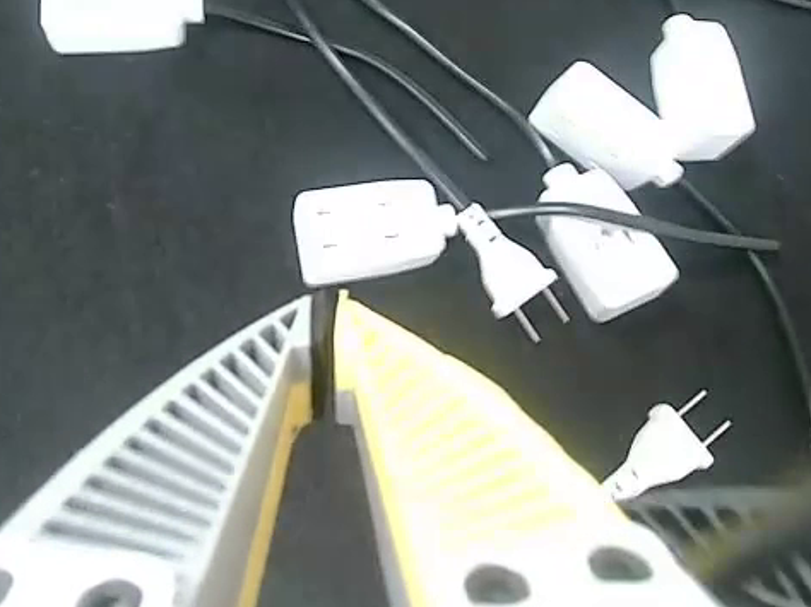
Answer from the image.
> What length does the white socket block at pixel (587,115) have? In cm, please.
The true length of the white socket block at pixel (587,115), not its pixel size, is 5.5 centimeters.
> Distance of the white socket block at pixel (587,115) from the lens? In cm, please.
The picture puts the white socket block at pixel (587,115) at a depth of 28.4 centimeters.
> Tell me how wide the white socket block at pixel (587,115) is. In cm, please.
The true width of the white socket block at pixel (587,115) is 3.0 centimeters.
> How much distance separates the camera from the plug at pixel (668,450)? In cm, please.
The range from the camera to the plug at pixel (668,450) is 26.3 centimeters.
